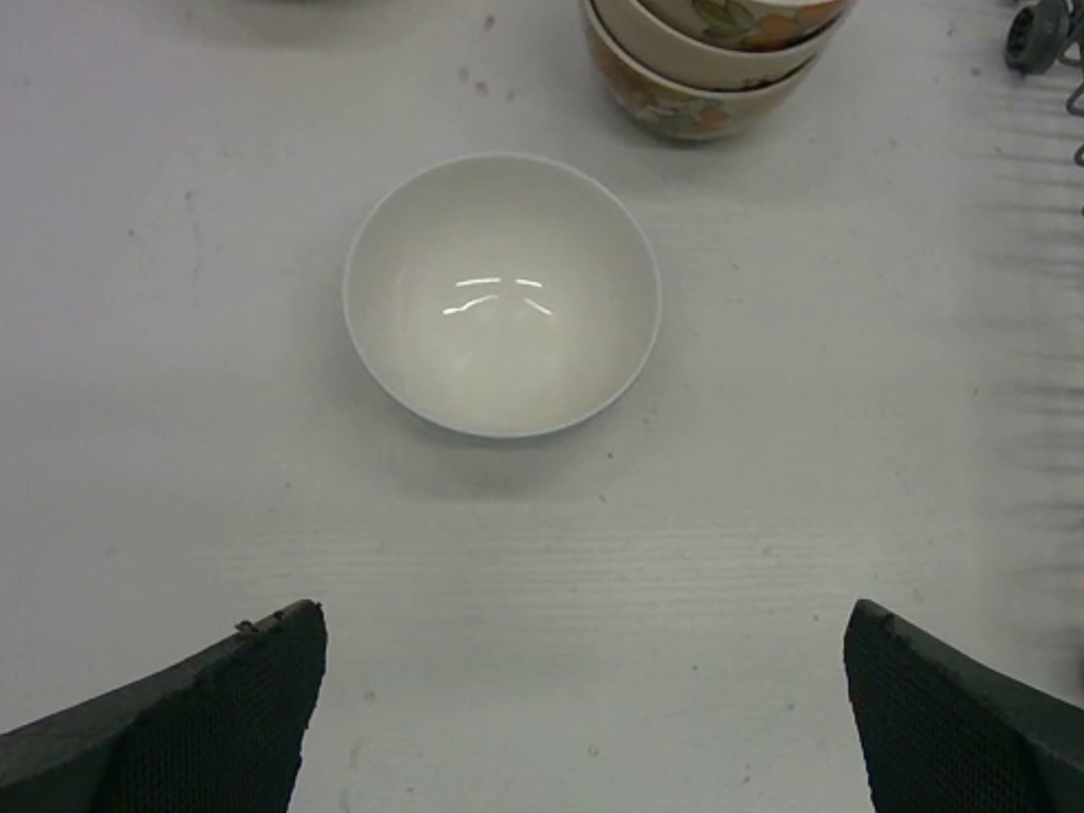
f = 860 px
**How far back from the lens is the lone white bowl?
A. 0.23 m
B. 0.38 m
C. 0.14 m
D. 0.65 m**
B.

**Quick one: is the lone white bowl under 0.23 m wide?
A. No
B. Yes**
B.

